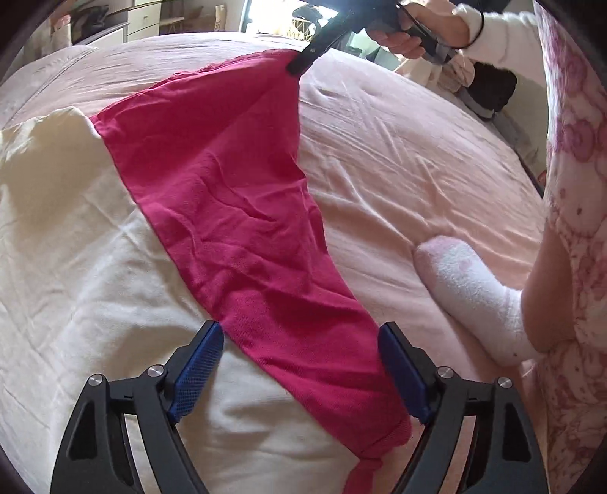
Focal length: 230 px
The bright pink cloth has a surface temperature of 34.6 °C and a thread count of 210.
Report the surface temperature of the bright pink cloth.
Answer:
The surface temperature of the bright pink cloth is 34.6 °C.
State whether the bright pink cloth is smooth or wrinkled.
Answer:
The bright pink cloth is wrinkled.
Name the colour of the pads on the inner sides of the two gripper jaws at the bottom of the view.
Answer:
The pads on the gripper jaws are blue.
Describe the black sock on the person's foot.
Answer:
The sock is white, not black.
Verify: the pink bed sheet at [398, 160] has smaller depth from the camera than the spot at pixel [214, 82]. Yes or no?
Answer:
no
